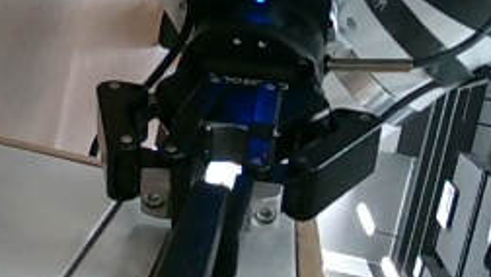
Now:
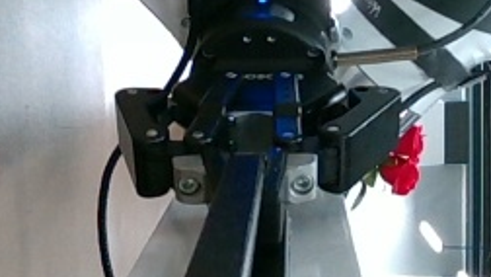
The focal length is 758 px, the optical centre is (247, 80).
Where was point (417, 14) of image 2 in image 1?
moved
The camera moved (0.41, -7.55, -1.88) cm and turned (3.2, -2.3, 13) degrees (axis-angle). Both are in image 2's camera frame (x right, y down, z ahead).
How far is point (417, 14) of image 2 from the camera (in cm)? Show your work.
Match in image 1: it moved, so can't triangulate
Estimated depth ≈ 52.8 cm
